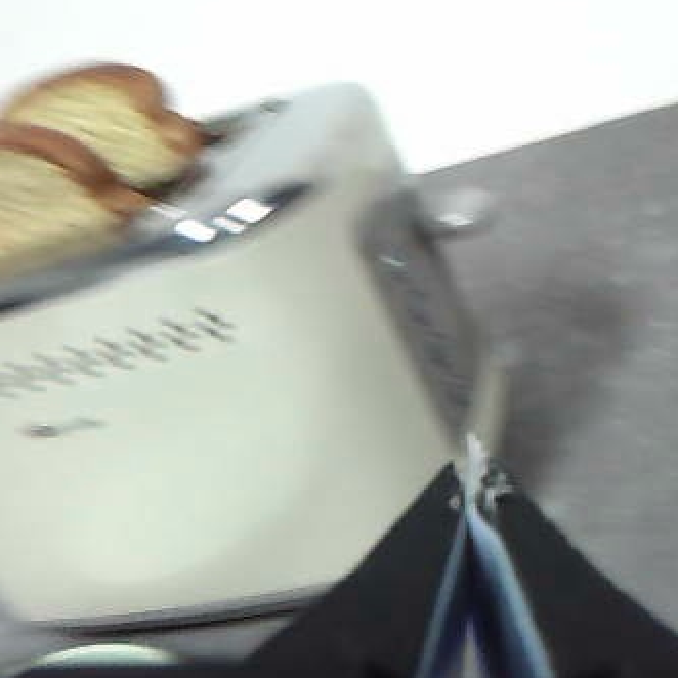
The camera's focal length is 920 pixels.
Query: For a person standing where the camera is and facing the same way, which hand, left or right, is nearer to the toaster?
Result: Left
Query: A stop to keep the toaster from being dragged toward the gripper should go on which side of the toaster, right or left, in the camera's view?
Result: Right
